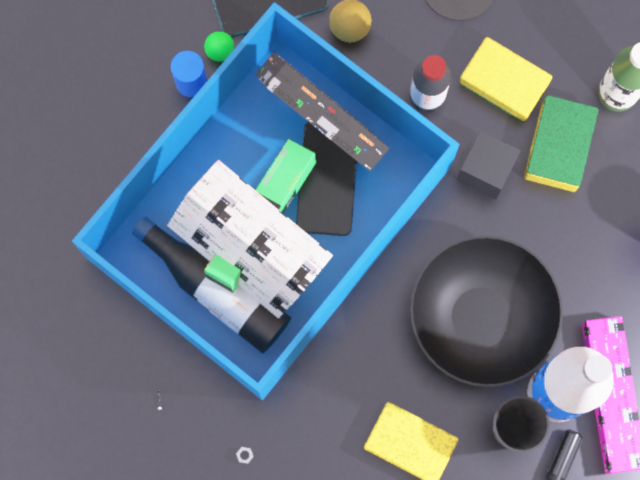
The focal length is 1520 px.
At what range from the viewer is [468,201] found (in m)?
2.022

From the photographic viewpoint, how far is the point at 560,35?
6.776ft

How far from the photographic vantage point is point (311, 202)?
79.13 inches

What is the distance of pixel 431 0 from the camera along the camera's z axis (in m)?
2.070

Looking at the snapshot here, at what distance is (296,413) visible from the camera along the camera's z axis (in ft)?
6.458

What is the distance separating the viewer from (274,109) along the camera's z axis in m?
2.042

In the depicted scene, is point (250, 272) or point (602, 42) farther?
point (602, 42)

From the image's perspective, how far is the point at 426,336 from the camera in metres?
1.954

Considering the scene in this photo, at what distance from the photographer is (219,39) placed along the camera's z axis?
2.023m

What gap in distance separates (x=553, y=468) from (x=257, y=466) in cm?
37.8

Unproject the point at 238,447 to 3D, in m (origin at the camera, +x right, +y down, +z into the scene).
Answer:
(-0.105, 0.268, 1.960)

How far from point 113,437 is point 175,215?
1.000 feet

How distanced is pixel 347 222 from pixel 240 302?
18.6cm

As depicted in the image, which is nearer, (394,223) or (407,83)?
(394,223)

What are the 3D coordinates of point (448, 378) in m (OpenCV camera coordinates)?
(0.167, 0.180, 1.977)

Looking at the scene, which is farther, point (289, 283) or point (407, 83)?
point (407, 83)

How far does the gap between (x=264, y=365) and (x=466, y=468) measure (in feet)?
0.960
